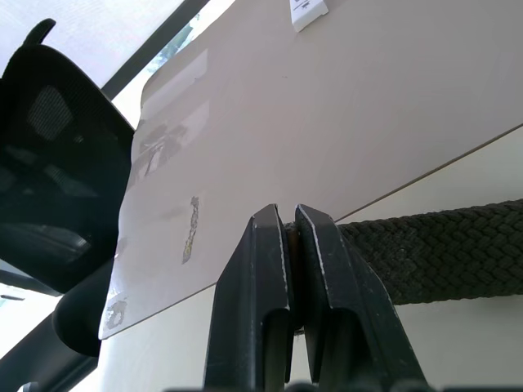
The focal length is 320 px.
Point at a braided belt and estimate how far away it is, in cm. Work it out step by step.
Position in the image: (441, 254)
Endpoints: (430, 212), (442, 300)
Size in pixels = sqrt((442 - 430)^2 + (300 - 212)^2) = 89 px
Real size: about 2.7 cm
Depth = focal length * real size / size in pixels = 320 * 2.7 / 89 = 9.7 cm
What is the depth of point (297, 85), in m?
0.251
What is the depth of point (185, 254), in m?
0.239
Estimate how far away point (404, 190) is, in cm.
15.0
